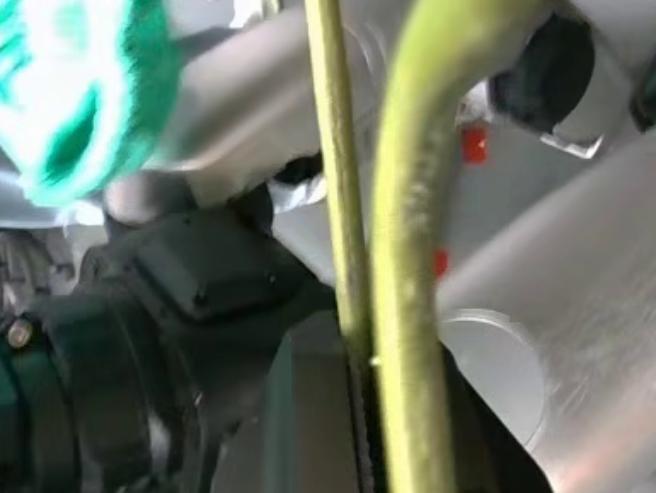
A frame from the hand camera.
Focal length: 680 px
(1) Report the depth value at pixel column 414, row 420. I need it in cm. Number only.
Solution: 6.2
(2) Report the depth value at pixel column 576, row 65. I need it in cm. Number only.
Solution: 58.2
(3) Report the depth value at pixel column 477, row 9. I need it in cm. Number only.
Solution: 7.3
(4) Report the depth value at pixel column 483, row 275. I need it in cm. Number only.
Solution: 24.3
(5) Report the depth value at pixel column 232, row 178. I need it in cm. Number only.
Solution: 33.1
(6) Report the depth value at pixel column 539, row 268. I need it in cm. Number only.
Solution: 24.3
